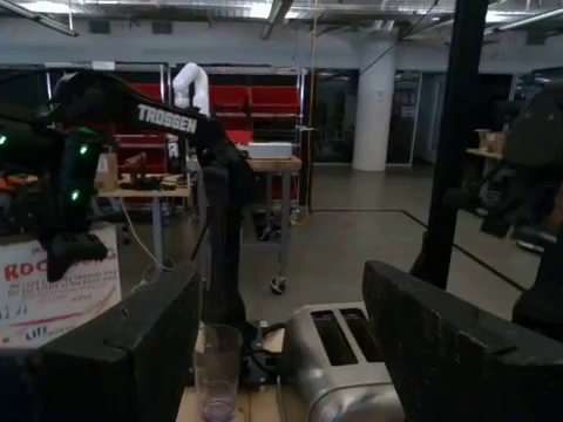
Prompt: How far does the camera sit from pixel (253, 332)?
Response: Around 70.7 centimetres

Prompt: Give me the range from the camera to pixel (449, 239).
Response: Around 67.8 centimetres

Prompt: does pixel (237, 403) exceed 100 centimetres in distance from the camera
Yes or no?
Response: No

